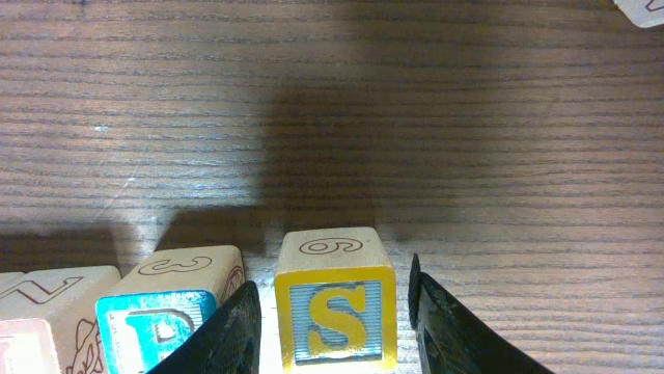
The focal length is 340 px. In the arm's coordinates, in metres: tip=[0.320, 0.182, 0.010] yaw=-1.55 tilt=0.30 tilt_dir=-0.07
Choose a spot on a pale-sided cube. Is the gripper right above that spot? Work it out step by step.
Pale-sided cube: at (335, 282)
Spot straight below the gripper: (328, 309)
Offset right in the picture ≈ 0.001 m
Offset up in the picture ≈ 0.014 m
Picture right, in the arm's axes = (cos(yaw), sin(yaw)) = (cos(-1.55), sin(-1.55)) = (0.021, -1.000)
Picture up, in the arm's axes = (-sin(yaw), cos(yaw)) = (1.000, 0.021)
Move = offset right · picture right + offset up · picture up = 0.001 · (0.021, -1.000) + 0.014 · (1.000, 0.021) = (0.014, -0.001) m
Goal = tip + move = (0.320, 0.182) + (0.014, -0.001) = (0.334, 0.181) m
Distance to move = √(0.014² + (-0.001)²) = 0.014 m
Lined up (within 0.02 m)? 0.014 < 0.02, so yes
